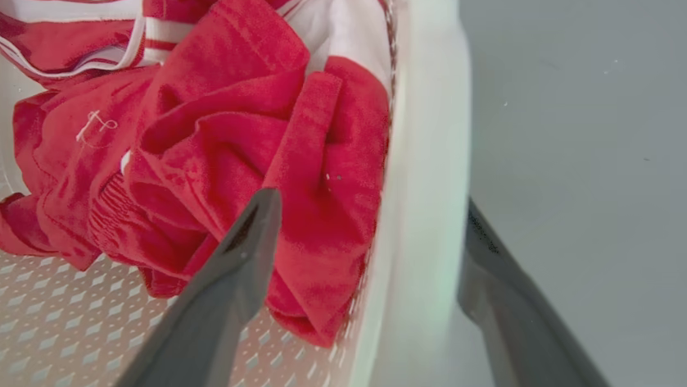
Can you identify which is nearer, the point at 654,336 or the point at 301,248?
the point at 301,248

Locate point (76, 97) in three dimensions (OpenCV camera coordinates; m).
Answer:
(-0.152, -0.054, 0.229)

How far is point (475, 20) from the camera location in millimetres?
205

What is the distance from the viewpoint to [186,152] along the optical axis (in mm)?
161

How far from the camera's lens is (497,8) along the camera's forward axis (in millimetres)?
201

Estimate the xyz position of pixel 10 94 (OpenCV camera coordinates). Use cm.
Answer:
(-21.9, -6.5, 26.2)

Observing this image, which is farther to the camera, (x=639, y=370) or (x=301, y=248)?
(x=639, y=370)

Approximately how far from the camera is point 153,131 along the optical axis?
0.162 metres

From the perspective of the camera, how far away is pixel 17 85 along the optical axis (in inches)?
10.29

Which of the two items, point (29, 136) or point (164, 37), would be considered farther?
point (29, 136)

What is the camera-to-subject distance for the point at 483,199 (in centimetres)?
22.8

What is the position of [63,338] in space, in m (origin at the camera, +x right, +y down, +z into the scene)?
(-0.148, 0.076, 0.216)

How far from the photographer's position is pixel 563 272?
0.755 ft

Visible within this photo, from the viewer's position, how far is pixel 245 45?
0.576ft

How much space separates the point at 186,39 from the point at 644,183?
23.9 centimetres

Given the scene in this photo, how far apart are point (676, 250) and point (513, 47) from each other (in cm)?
14.3

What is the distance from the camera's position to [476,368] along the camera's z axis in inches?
10.33

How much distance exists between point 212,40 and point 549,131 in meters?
0.175

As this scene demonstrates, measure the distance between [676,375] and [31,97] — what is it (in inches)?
16.83

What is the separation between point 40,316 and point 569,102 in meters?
0.307

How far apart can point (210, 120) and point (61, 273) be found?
0.550ft
